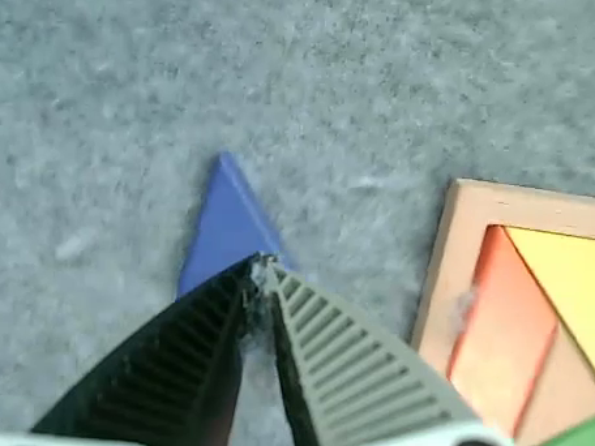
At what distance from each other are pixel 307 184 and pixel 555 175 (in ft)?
0.228

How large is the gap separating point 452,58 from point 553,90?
0.030m

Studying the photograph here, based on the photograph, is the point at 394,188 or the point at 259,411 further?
the point at 259,411

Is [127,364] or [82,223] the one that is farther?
[82,223]

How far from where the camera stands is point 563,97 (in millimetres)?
159

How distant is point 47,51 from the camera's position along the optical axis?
0.147 m

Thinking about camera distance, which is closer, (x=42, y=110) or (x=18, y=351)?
(x=42, y=110)

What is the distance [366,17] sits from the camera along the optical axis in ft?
0.488

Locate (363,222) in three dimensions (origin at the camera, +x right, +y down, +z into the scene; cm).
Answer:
(1.9, 0.0, 16.8)

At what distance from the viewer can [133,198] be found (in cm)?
16.2

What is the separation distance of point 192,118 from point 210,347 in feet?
0.239

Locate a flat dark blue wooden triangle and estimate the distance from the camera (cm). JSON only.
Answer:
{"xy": [226, 219], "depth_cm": 16.1}

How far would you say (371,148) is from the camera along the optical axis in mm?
161

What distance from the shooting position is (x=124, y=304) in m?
0.173

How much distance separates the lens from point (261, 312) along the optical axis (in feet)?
0.398

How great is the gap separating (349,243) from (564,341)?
2.75 inches

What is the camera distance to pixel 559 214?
0.162 metres

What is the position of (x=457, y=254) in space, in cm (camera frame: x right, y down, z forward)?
(4.4, 0.9, 16.5)
